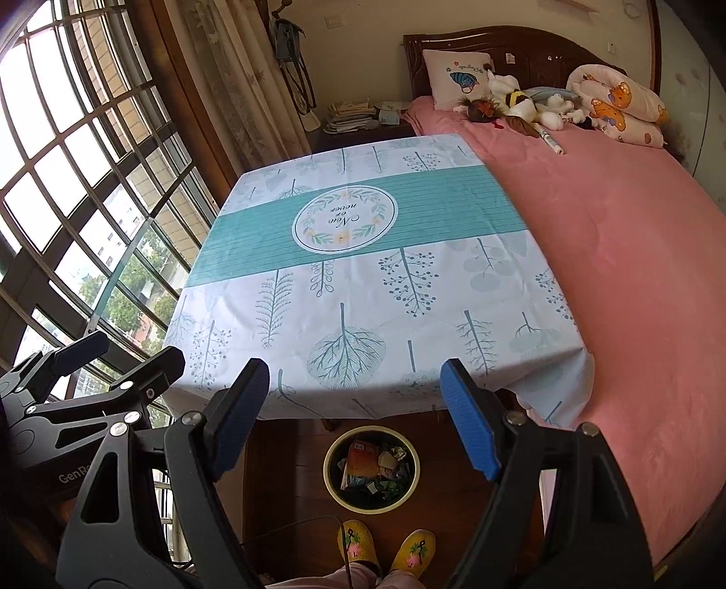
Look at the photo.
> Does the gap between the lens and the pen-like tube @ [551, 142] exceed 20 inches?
Yes
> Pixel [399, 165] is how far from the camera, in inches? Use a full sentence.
Pixel [399, 165] has a depth from the camera of 26.1 inches.
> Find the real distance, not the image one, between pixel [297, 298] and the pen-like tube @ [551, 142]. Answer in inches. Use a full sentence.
Taking depth into account, pixel [297, 298] and the pen-like tube @ [551, 142] are 49.6 inches apart.
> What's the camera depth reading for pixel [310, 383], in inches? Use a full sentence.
From where the picture was taken, pixel [310, 383] is about 13.8 inches away.
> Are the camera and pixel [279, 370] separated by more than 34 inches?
No
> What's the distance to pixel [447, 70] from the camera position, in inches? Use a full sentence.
From the lens, pixel [447, 70] is about 46.0 inches away.
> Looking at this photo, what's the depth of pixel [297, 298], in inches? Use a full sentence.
The range from the camera to pixel [297, 298] is 17.6 inches.
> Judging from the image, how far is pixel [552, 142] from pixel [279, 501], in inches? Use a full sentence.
In the real scene, pixel [552, 142] and pixel [279, 501] are separated by 73.9 inches, point to point.
